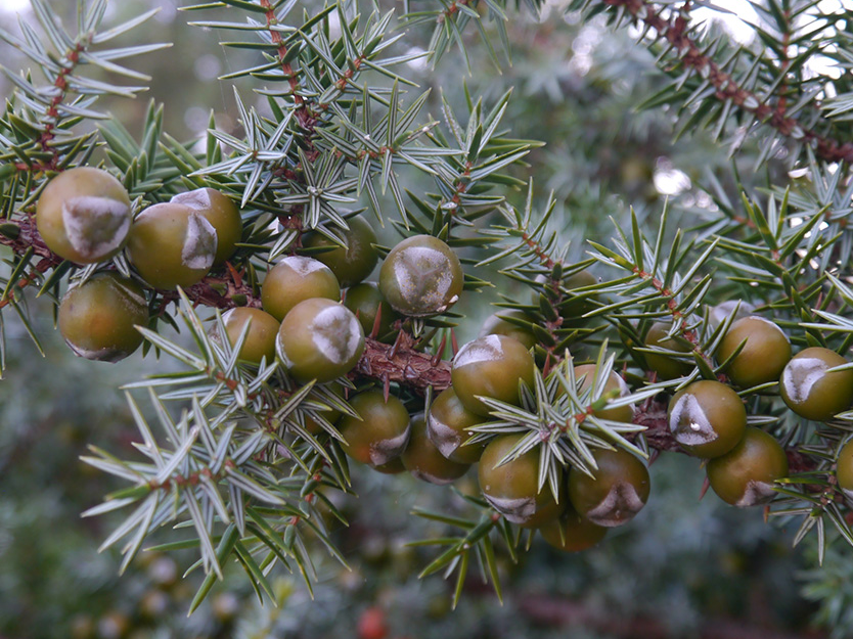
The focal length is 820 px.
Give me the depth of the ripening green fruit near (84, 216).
around 8.9 centimeters

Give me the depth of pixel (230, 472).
around 9.0 centimeters

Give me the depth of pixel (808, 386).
around 9.5 centimeters

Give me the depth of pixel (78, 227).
around 8.9 centimeters

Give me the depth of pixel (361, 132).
around 10.3 centimeters

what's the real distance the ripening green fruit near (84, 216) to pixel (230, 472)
around 3.2 centimeters

